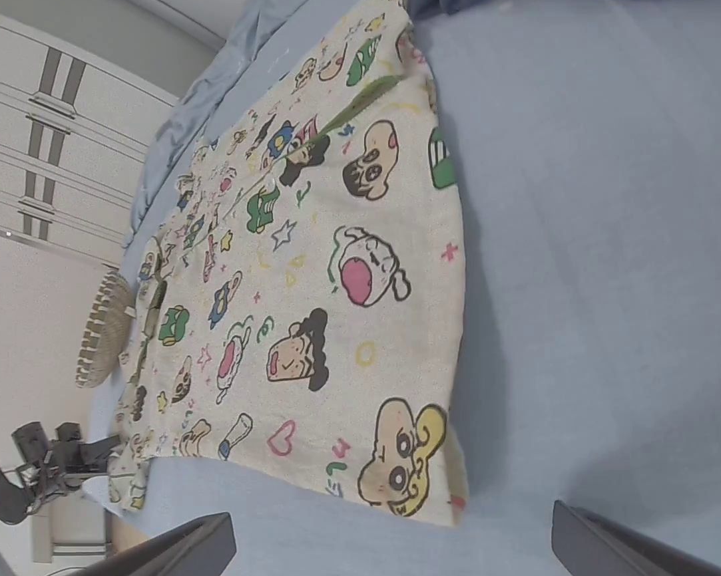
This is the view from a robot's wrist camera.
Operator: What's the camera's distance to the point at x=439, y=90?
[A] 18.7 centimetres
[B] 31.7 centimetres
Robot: A
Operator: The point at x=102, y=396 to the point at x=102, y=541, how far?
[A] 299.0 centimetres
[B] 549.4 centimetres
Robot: A
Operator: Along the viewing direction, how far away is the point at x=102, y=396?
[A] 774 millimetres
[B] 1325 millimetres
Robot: A
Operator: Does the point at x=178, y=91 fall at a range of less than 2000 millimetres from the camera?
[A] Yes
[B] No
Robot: A
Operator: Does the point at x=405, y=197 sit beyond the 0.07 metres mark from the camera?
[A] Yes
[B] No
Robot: A
